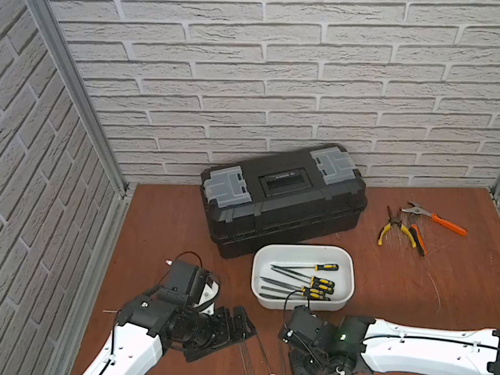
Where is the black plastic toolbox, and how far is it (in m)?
(287, 198), 0.970 m
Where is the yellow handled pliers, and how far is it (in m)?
(396, 220), 1.147 m
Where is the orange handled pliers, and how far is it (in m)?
(413, 210), 1.168 m
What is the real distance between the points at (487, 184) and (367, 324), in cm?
89.4
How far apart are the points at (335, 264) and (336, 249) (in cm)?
4.7
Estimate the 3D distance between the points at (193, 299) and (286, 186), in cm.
44.3
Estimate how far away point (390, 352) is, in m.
0.544
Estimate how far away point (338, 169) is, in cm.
102.7
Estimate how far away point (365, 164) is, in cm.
121.0
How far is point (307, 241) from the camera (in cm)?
110.5
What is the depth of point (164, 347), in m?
0.551
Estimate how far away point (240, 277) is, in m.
1.028
